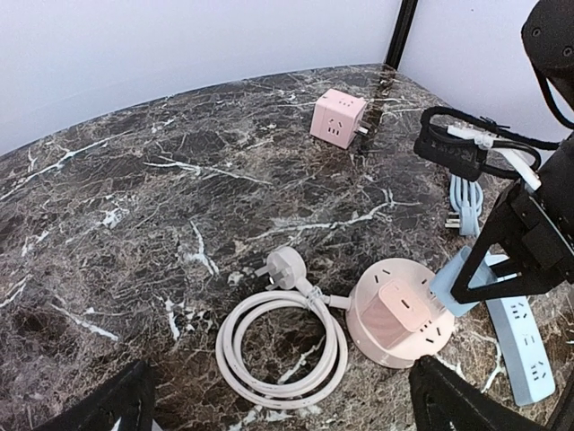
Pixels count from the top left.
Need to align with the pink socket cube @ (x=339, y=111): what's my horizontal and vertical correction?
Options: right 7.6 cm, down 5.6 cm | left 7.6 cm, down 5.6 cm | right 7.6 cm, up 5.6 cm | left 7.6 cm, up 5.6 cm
right 7.6 cm, up 5.6 cm
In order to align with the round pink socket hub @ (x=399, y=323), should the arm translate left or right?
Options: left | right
right
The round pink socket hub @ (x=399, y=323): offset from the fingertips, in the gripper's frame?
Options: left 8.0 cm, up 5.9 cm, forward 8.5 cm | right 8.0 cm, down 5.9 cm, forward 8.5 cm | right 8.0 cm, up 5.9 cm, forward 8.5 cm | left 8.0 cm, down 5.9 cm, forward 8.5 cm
right 8.0 cm, down 5.9 cm, forward 8.5 cm
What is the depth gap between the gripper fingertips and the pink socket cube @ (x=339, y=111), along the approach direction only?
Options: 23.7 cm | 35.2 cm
35.2 cm
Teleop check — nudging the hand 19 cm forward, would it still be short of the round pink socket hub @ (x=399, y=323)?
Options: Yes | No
No
